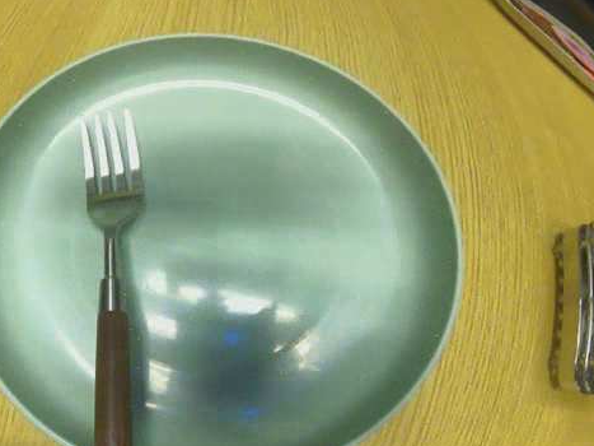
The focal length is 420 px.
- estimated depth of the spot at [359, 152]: 197 millimetres
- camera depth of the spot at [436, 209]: 175 millimetres
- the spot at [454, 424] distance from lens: 174 millimetres
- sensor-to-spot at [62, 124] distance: 166 millimetres
